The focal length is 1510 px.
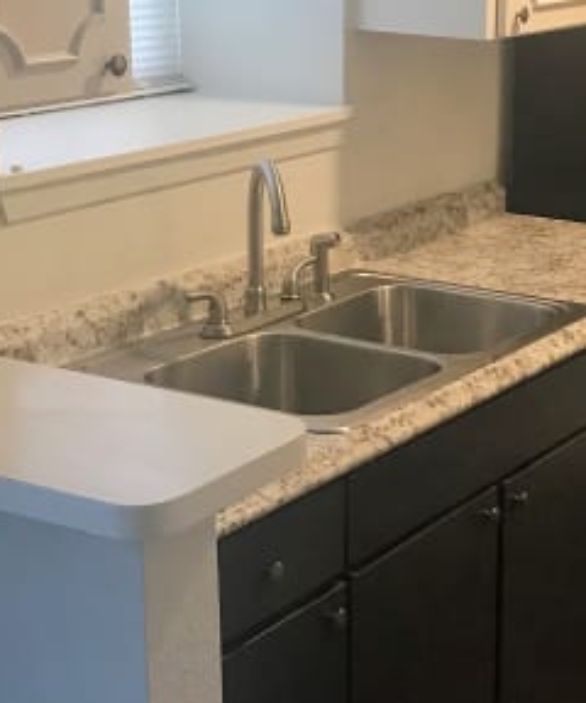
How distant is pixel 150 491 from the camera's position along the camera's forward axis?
1539 millimetres

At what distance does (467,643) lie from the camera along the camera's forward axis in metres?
2.41

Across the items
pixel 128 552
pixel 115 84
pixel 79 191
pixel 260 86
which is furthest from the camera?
pixel 260 86

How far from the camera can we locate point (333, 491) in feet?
6.63

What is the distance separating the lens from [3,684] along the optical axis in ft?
5.77

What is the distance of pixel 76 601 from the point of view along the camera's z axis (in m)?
1.66

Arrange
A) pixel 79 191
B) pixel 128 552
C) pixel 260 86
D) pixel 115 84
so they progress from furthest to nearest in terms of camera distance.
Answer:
pixel 260 86
pixel 79 191
pixel 115 84
pixel 128 552

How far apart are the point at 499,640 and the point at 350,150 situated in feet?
3.33

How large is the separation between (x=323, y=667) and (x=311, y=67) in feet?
4.27

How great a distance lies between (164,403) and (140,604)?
284mm

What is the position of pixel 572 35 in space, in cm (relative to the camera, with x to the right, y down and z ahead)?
(62, -69, 327)

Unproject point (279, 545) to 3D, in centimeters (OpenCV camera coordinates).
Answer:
(-2, 24, 194)

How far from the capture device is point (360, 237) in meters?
3.00

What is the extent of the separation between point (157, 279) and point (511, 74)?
122 cm

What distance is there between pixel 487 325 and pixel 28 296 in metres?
0.88

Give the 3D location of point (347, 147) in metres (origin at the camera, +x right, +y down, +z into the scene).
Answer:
(0.11, -0.40, 2.97)

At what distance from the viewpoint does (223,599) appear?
6.11 feet

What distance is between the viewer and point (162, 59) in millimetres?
3056

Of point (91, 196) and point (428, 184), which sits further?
point (428, 184)

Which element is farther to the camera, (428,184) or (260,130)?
(428,184)

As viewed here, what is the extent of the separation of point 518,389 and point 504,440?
85mm

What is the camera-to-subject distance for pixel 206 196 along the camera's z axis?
2660mm

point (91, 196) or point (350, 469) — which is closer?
point (350, 469)
